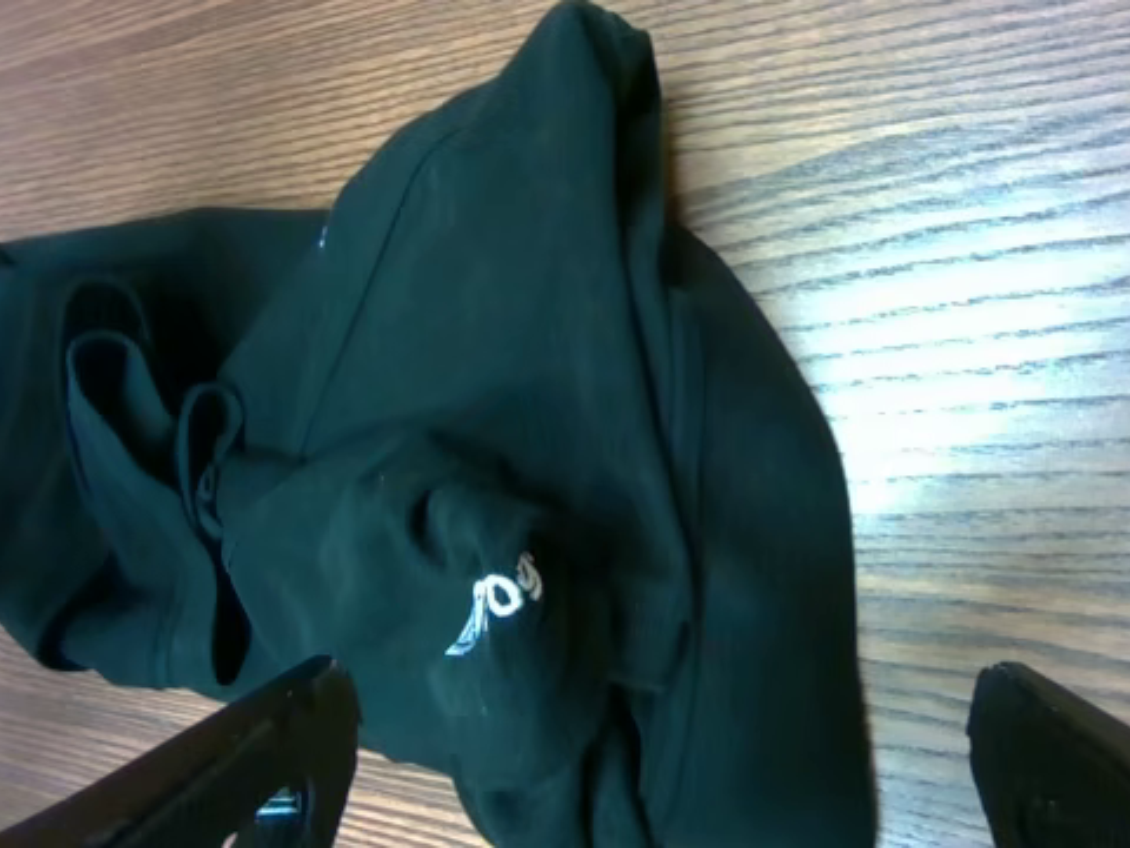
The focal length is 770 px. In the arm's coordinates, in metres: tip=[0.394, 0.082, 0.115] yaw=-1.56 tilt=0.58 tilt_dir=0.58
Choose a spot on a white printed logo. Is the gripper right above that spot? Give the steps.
White printed logo: at (504, 592)
Spot straight below the gripper: (803, 578)
Error right in the picture ≈ -0.055 m
Error up in the picture ≈ 0.001 m
Picture right, in the arm's axes = (cos(yaw), sin(yaw)) = (cos(-1.56), sin(-1.56)) = (0.011, -1.000)
Picture up, in the arm's axes = (-sin(yaw), cos(yaw)) = (1.000, 0.011)
Move = error right * picture right + error up * picture up = -0.055 * (0.011, -1.000) + 0.001 * (1.000, 0.011) = (0.000, 0.055) m
New position = tip + move = (0.394, 0.082) + (0.000, 0.055) = (0.394, 0.137) m
Distance to move = sqrt(0.000^2 + 0.055^2) = 0.055 m
Lined up (within 0.02 m)? 0.055 >= 0.02, so no
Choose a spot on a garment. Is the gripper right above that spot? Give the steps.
Garment: at (436, 330)
Spot straight below the gripper: (803, 578)
Error right in the picture ≈ -0.095 m
Error up in the picture ≈ 0.064 m
Picture right, in the arm's axes = (cos(yaw), sin(yaw)) = (cos(-1.56), sin(-1.56)) = (0.011, -1.000)
Picture up, in the arm's axes = (-sin(yaw), cos(yaw)) = (1.000, 0.011)
Move = error right * picture right + error up * picture up = -0.095 * (0.011, -1.000) + 0.064 * (1.000, 0.011) = (0.063, 0.096) m
New position = tip + move = (0.394, 0.082) + (0.063, 0.096) = (0.457, 0.178) m
Distance to move = sqrt(0.063^2 + 0.096^2) = 0.115 m
Lined up (within 0.02 m)? 0.115 >= 0.02, so no
